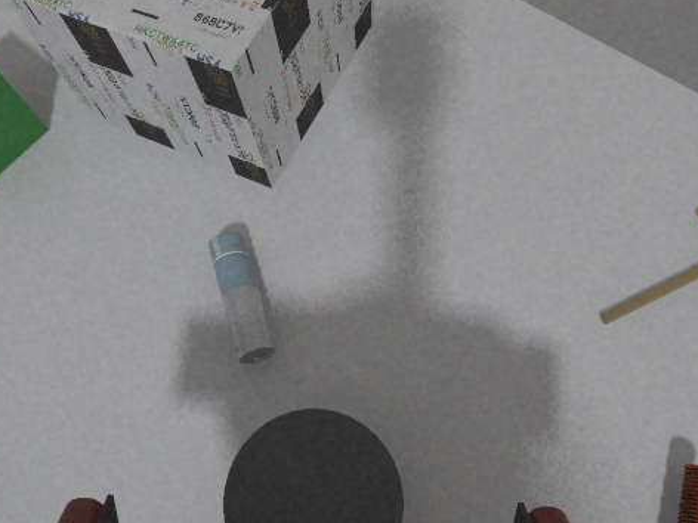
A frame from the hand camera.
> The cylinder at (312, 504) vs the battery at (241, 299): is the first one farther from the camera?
no
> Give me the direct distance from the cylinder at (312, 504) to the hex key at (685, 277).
15.3cm
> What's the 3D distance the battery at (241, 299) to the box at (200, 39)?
8.8cm
